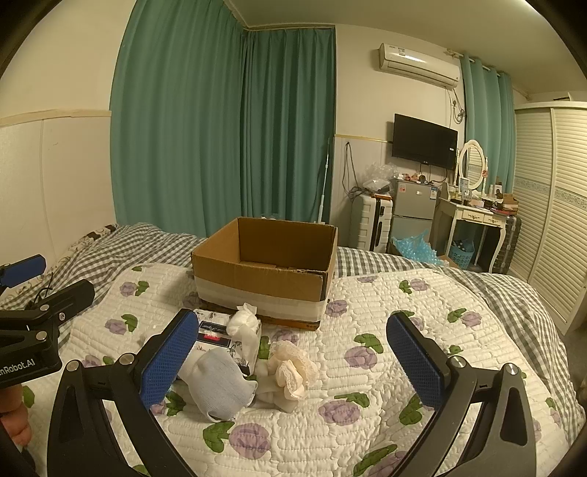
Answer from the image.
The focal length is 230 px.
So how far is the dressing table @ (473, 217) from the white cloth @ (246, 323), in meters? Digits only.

2.076

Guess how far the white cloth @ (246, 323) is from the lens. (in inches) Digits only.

10.4

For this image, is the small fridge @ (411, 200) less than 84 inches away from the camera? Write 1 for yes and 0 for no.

1

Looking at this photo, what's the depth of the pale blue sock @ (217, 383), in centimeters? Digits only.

18.8

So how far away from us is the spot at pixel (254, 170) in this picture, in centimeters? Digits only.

202.6

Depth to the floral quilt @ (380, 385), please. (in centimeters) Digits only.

23.3

